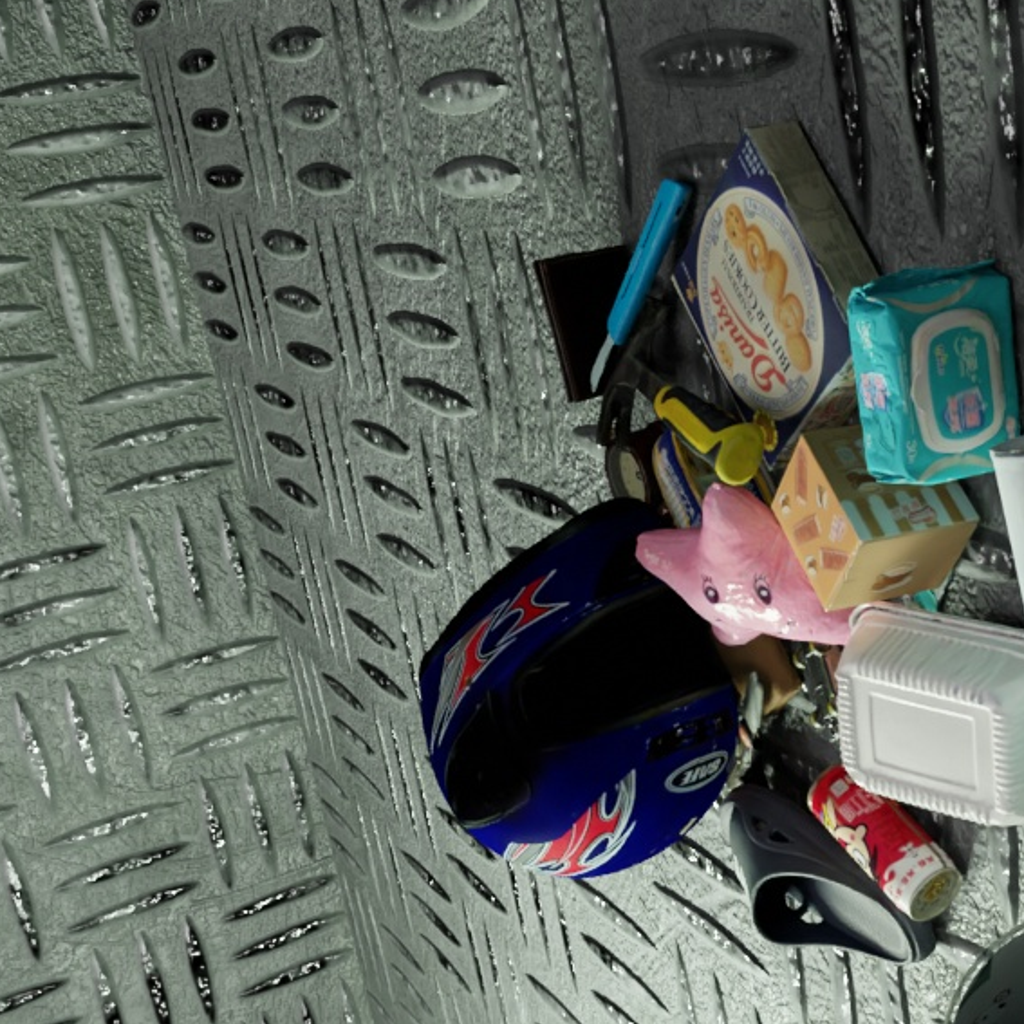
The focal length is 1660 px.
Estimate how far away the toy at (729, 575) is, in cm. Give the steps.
Edges: (714, 483), (841, 645)
Actual size ≈ 15.1 cm
Size in the image = √((841 − 714)² + (645 − 483)²) = 206 px
Depth = focal length × actual size ÷ size in the image = 1660 × 15.1 ÷ 206 = 121.7 cm
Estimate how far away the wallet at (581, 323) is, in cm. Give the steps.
Edges: (584, 250), (583, 401)
Actual size ≈ 12.7 cm
Size in the image = √((584 − 583)² + (401 − 250)²) = 151 px
Depth = focal length × actual size ÷ size in the image = 1660 × 12.7 ÷ 151 = 139.6 cm
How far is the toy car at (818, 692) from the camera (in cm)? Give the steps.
Edges: (817, 646), (814, 732)
Actual size ≈ 6.6 cm
Size in the image = √((817 − 814)² + (732 − 646)²) = 86 px
Depth = focal length × actual size ÷ size in the image = 1660 × 6.6 ÷ 86 = 127.4 cm
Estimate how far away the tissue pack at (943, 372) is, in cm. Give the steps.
Edges: (933, 267), (933, 485)
Actual size ≈ 13.2 cm
Size in the image = 485 − 267 = 218 px
Depth = focal length × actual size ÷ size in the image = 1660 × 13.2 ÷ 218 = 100.5 cm
